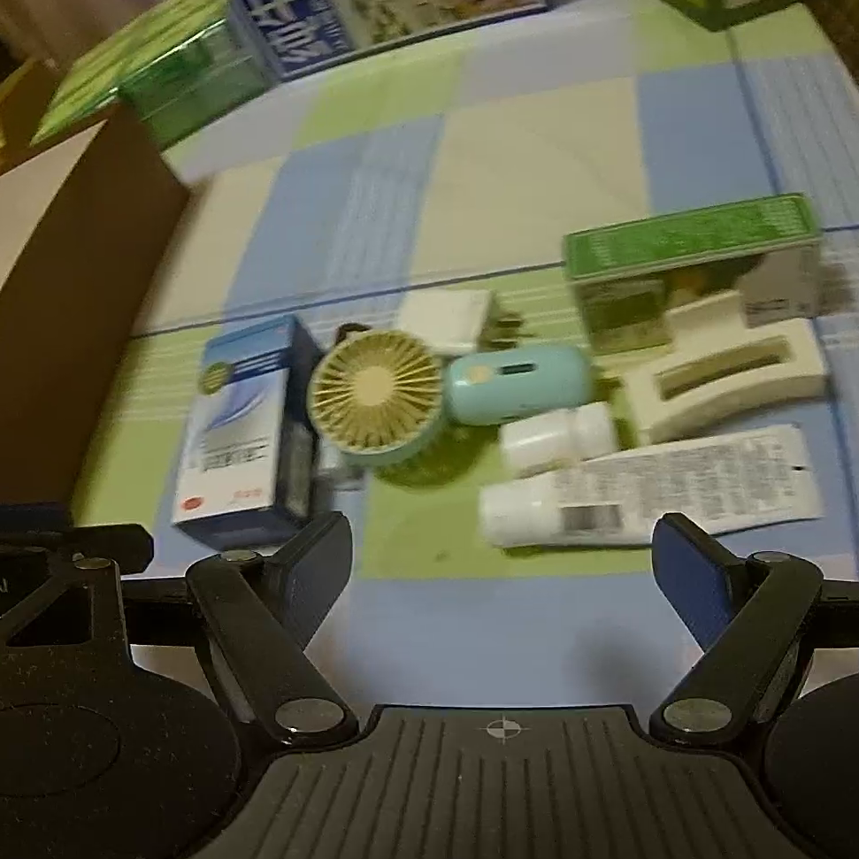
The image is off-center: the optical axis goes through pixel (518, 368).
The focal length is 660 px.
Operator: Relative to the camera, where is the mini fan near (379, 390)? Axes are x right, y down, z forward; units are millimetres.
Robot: (-58, 11, 299)
